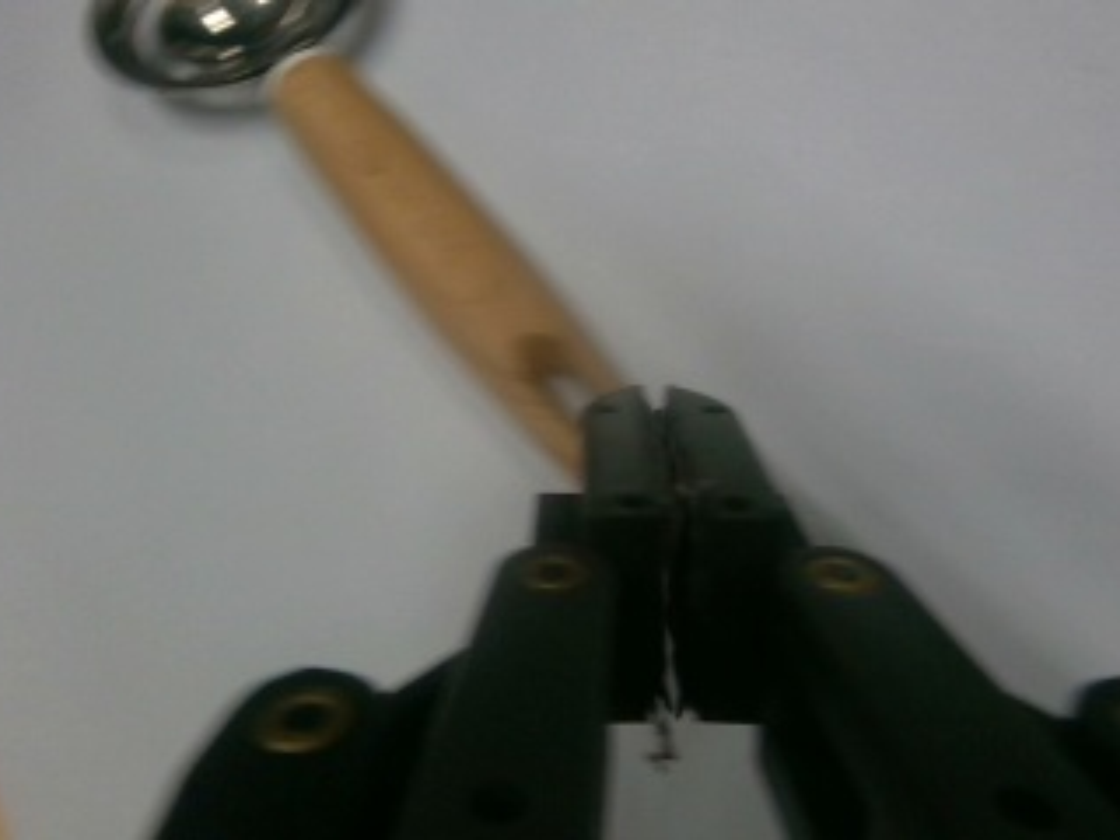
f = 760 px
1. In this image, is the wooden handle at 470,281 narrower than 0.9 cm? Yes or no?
no
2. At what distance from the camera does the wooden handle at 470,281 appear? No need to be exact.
14 cm
